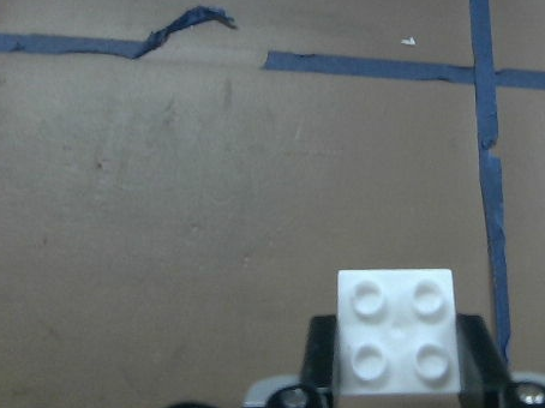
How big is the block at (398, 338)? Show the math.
True size ≈ 3.1 cm
Endpoints: (397, 271), (399, 393)
Apparent size = √((399 − 397)² + (393 − 271)²) = 122 px
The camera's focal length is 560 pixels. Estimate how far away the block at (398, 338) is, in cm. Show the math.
Distance = focal length × true size ÷ apparent size = 560 × 3.1 ÷ 122 = 14.2 cm
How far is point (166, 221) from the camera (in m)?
0.229
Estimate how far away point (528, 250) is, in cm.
23.5
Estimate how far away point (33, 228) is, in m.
0.224
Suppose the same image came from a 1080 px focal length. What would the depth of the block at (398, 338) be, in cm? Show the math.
Distance = focal length × true size ÷ apparent size = 1080 × 3.1 ÷ 122 = 27.4 cm
